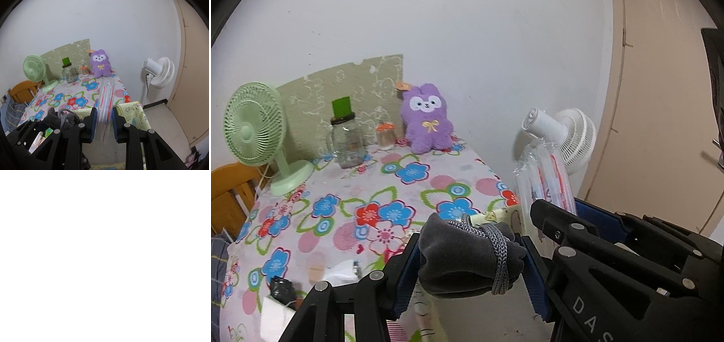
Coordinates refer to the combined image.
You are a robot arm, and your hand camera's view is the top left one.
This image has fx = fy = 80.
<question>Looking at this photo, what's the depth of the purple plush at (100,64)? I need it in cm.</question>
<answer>52.9</answer>
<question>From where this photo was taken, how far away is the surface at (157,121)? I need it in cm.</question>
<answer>88.3</answer>
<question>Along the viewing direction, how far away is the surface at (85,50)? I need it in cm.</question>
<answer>57.6</answer>
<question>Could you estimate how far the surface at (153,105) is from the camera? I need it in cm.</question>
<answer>108.3</answer>
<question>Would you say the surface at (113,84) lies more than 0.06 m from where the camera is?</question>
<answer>yes</answer>
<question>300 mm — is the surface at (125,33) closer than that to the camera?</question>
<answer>no</answer>
